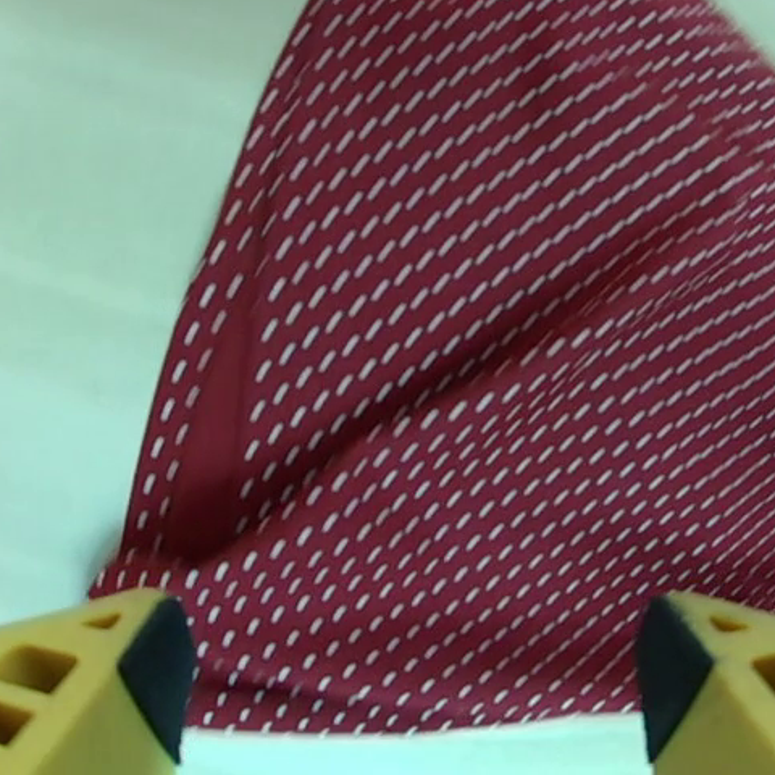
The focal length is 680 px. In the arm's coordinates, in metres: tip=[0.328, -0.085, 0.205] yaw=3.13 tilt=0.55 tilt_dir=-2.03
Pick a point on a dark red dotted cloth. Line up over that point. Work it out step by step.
Dark red dotted cloth: at (527, 349)
Going straight down, the gripper lands at: (287, 422)
Error right in the picture ≈ 0.107 m
Error up in the picture ≈ 0.029 m
Picture right, in the arm's axes = (cos(yaw), sin(yaw)) = (cos(3.13), sin(3.13)) = (-1.000, 0.012)
Picture up, in the arm's axes = (-sin(yaw), cos(yaw)) = (-0.012, -1.000)
Move = error right × picture right + error up × picture up = 0.107 × (-1.000, 0.012) + 0.029 × (-0.012, -1.000) = (-0.107, -0.028) m
Target = tip + move = (0.328, -0.085) + (-0.107, -0.028) = (0.221, -0.113) m
Distance to move = √((-0.107)² + (-0.028)²) = 0.111 m
Lined up before moving (within 0.02 m)? 0.111 ≥ 0.02, so no
